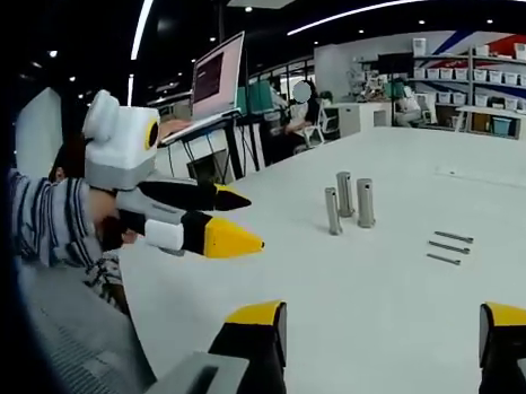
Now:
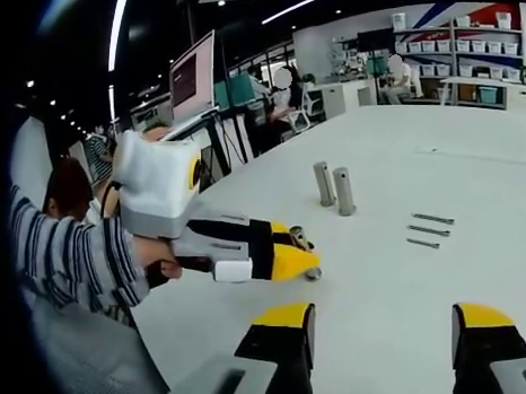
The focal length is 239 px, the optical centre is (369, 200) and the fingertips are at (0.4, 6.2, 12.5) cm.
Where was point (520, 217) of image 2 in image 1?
out of view
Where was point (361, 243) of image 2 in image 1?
[381, 255]
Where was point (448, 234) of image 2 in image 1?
[468, 251]
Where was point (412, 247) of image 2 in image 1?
[432, 262]
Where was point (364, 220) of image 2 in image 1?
[383, 233]
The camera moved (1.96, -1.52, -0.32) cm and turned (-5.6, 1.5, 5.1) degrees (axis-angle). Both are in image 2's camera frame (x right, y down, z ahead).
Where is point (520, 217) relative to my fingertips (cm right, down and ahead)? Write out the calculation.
In image 1: out of view, so can't triangulate
Estimated depth ≈ 28.0 cm
Right of the camera ≈ 20.8 cm
Down from the camera ≈ 2.3 cm
Offset = (right, down, depth) - fingertips = (20.8, 2.3, 28.0) - (0.4, 6.2, 12.5) = (20.4, -3.9, 15.5) cm
Between the fingers? no
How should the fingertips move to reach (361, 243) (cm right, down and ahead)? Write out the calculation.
In image 1: (381, 255)
Lens distortion: small
Corrected for the turn = (381, 255) rotated by (5.6, -1.5, -5.1) degrees = (378, 230)
Shift in x = 378 - 361 = 17 px
Pixels from centre = 378 - 369 = 9 px
Depth = (focal length * move right - pixels from centre * move ahead) / shift = (239 * 1.96 - 9 * (-0.32)) / 17 = (468.44 - (-2.88)) / 17 = 471.32 / 17 = 27.7 cm
Right of the camera = (x - centre x) * depth / focal length = (361 - 369) * 27.7 / 239 = -0.9 cm
Down from the camera = (y - centre y) * depth / focal length = (243 - 200) * 27.7 / 239 = 5.0 cm
Offset = (right, down, depth) - fingertips = (-0.9, 5.0, 27.7) - (0.4, 6.2, 12.5) = (-1.3, -1.2, 15.2) cm
Between the fingers? no
